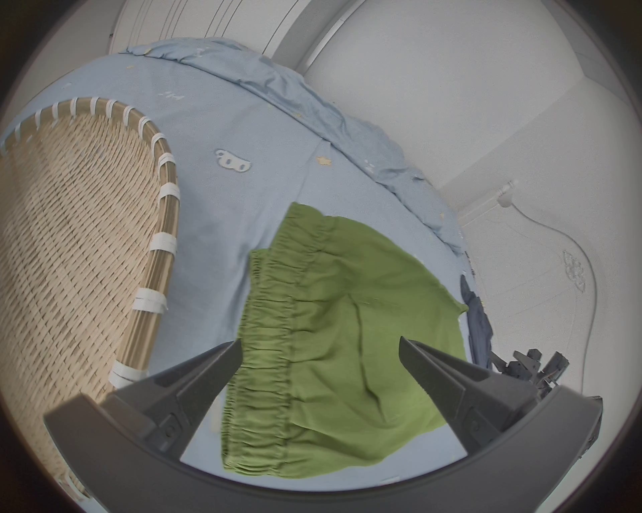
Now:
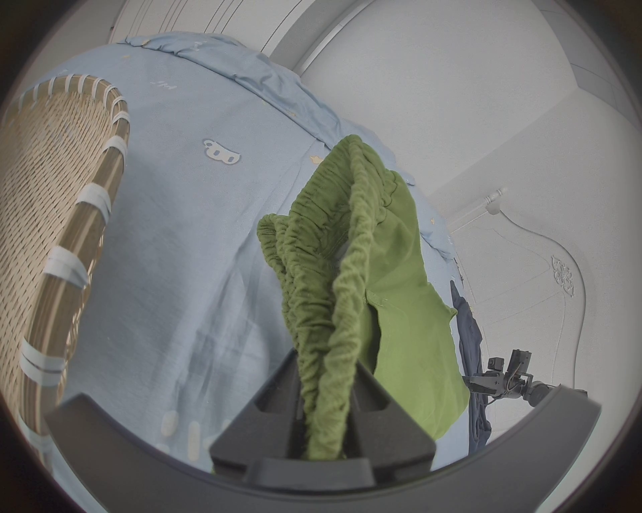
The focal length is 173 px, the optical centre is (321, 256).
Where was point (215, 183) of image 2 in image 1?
[230, 191]
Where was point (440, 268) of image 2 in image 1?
[449, 263]
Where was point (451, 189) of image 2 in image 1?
[462, 181]
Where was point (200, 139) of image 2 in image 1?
[213, 149]
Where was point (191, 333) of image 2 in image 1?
[215, 323]
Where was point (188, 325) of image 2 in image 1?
[213, 317]
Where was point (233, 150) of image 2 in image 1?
[244, 158]
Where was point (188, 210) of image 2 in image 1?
[208, 218]
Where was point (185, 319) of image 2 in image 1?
[210, 312]
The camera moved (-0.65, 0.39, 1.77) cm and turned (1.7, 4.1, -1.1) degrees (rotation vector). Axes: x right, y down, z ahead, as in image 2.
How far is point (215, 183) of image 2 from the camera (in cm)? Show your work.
In image 1: (230, 191)
Lens distortion: too large to triangulate
Estimated depth: about 14.5 cm
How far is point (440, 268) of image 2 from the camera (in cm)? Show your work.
In image 1: (449, 263)
Lens distortion: too large to triangulate
Estimated depth: about 58.2 cm
